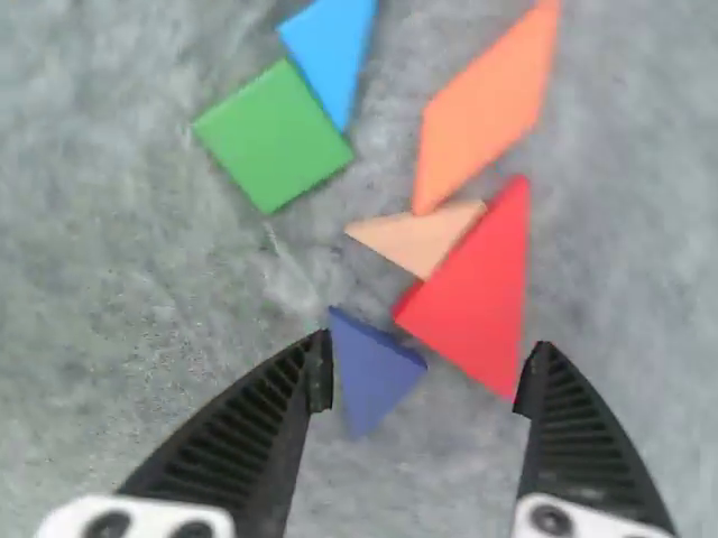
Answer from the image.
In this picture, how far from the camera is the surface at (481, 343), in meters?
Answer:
approx. 0.200 meters
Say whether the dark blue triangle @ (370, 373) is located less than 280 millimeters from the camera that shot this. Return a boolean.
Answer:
true
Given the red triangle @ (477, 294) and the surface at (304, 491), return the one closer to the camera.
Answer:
the red triangle @ (477, 294)
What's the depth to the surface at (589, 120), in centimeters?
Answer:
approx. 17.8 centimeters
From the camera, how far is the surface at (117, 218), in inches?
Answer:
approx. 6.7 inches
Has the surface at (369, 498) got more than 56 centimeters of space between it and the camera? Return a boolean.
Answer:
false
